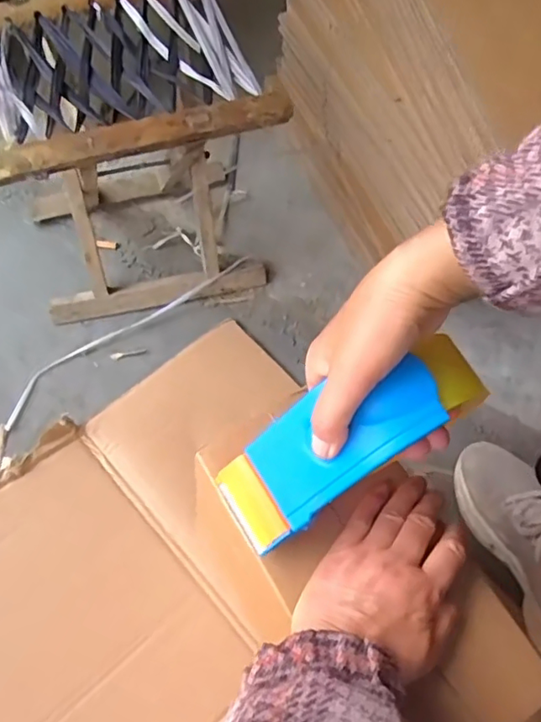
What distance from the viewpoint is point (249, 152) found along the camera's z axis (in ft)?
2.641

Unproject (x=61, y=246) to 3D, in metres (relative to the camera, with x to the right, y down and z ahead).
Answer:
(-0.281, -0.154, 0.763)

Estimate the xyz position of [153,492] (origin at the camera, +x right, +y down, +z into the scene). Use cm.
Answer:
(-12.9, 14.5, 62.1)

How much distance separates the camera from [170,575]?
0.590 m

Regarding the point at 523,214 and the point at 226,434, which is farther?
the point at 226,434

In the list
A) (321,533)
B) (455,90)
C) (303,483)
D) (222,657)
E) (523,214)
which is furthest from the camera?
(222,657)

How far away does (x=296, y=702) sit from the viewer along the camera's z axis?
26.6cm

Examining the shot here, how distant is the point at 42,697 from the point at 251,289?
508mm

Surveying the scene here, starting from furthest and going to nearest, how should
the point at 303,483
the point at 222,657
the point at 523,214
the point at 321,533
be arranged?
1. the point at 222,657
2. the point at 321,533
3. the point at 303,483
4. the point at 523,214

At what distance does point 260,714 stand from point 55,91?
52.9cm

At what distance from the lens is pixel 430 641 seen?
342 millimetres

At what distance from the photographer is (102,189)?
2.580ft

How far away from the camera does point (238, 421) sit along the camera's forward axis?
67.5cm

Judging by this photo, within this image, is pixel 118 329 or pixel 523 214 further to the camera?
pixel 118 329

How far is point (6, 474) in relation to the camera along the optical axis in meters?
0.604

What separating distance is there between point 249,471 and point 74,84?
0.408 m

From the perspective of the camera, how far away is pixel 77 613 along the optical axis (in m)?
0.548

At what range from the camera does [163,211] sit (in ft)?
2.638

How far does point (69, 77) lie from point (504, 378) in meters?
0.598

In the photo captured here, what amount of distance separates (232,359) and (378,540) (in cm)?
37.3

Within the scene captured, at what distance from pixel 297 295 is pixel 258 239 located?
0.098 metres

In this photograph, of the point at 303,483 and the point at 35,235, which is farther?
the point at 35,235

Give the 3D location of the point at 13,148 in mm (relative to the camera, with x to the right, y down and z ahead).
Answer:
(-215, -178, 475)
